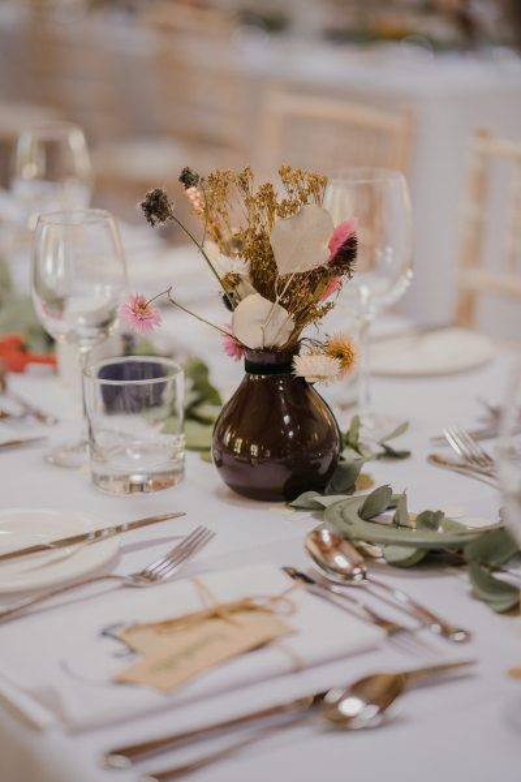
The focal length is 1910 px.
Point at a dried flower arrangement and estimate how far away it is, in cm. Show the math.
Position in the image: (265, 262)
Edge pixels: (186, 168), (351, 366)
Span in the image = sqrt((351 - 186)^2 + (366 - 168)^2) = 258 px
True span ≈ 17.0 cm
Distance = focal length * true span / span in the image = 1910 * 17.0 / 258 = 125.9 cm
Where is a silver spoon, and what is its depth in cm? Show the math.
Position in the image: (357, 574)
Edge pixels: (306, 537), (466, 640)
Span in the image = sqrt((466 - 306)^2 + (640 - 537)^2) = 190 px
True span ≈ 11.6 cm
Distance = focal length * true span / span in the image = 1910 * 11.6 / 190 = 116.6 cm
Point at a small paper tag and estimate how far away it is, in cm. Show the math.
Position in the image: (196, 647)
Edge pixels: (117, 674), (283, 622)
Span in the image = sqrt((283 - 117)^2 + (674 - 622)^2) = 174 px
True span ≈ 9.6 cm
Distance = focal length * true span / span in the image = 1910 * 9.6 / 174 = 105.4 cm
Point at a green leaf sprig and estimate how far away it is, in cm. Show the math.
Position in the image: (420, 536)
Edge pixels: (305, 492), (519, 591)
Span in the image = sqrt((519 - 305)^2 + (591 - 492)^2) = 236 px
True span ≈ 14.7 cm
Distance = focal length * true span / span in the image = 1910 * 14.7 / 236 = 119.0 cm
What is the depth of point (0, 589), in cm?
113.8
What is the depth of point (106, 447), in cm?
134.6
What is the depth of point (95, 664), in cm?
104.6
